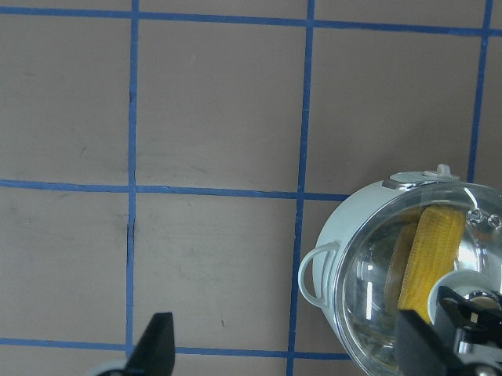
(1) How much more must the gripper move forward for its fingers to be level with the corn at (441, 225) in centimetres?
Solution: 26.8 centimeters
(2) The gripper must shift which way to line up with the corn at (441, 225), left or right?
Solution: Right
